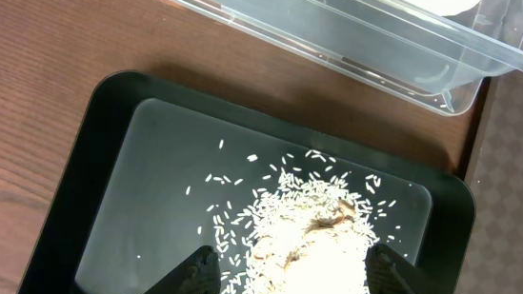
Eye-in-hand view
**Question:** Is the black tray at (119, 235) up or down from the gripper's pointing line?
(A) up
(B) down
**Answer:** (B)

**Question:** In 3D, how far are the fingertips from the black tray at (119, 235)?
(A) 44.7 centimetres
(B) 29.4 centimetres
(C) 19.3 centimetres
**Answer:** (C)

